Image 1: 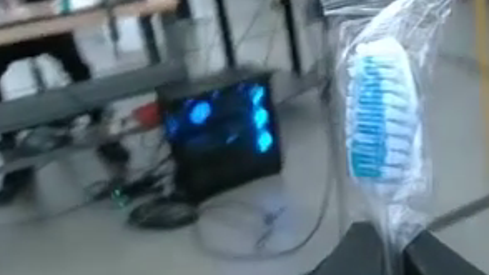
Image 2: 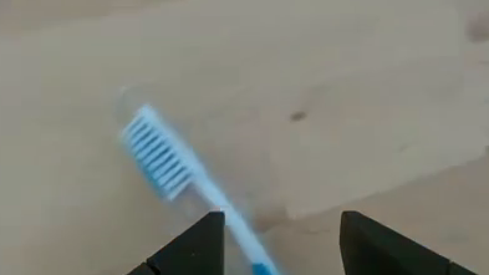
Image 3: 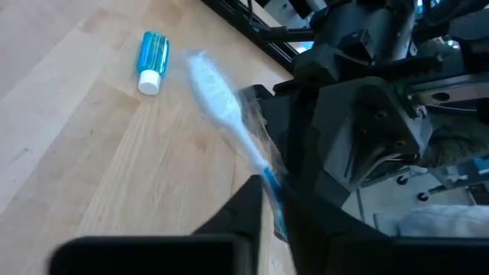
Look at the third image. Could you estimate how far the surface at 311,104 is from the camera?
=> It's 14 centimetres away.
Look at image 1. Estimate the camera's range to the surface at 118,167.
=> 277 centimetres.
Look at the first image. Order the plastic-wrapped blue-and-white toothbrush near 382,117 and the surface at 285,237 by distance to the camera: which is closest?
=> That's the plastic-wrapped blue-and-white toothbrush near 382,117.
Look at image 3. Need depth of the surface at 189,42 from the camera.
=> That's 38 centimetres.
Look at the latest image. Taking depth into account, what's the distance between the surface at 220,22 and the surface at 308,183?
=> They're about 43 centimetres apart.
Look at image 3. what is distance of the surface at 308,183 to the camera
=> I'd say 11 centimetres.
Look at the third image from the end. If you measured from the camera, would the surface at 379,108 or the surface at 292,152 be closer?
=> It looks like the surface at 379,108 is nearer.
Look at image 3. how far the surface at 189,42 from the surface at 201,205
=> Best guess: 25 centimetres.
